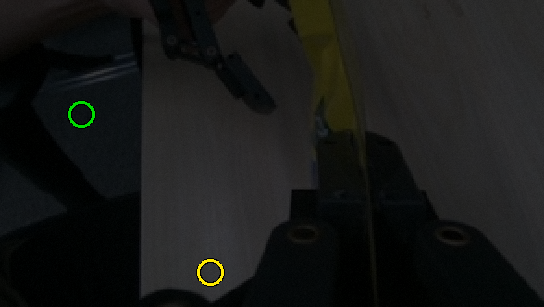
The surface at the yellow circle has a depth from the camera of 308 mm.
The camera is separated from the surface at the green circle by 1291 mm.
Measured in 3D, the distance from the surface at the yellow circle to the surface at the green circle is 1126 mm.
